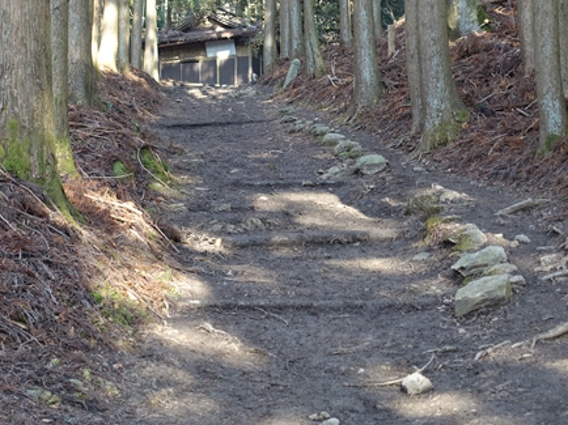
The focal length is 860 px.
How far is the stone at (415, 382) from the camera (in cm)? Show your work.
Edge pixels: (403, 390), (429, 378)
Real span ~ 17.1 cm
Span in pixels = sqrt((429 - 403)**2 + (390 - 378)**2) = 29 px
Distance from the camera = focal length * real span / span in pixels = 860 * 17.1 / 29 = 507.1 cm
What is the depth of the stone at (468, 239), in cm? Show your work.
Edge pixels: (447, 238), (488, 238)
Real span ~ 36.2 cm
Span in pixels = 488 - 447 = 41 px
Distance from the camera = focal length * real span / span in pixels = 860 * 36.2 / 41 = 759.3 cm
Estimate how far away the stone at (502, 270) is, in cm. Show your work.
Edge pixels: (482, 273), (517, 271)
Real span ~ 27.3 cm
Span in pixels = sqrt((517 - 482)**2 + (273 - 271)**2) = 35 px
Distance from the camera = focal length * real span / span in pixels = 860 * 27.3 / 35 = 670.8 cm
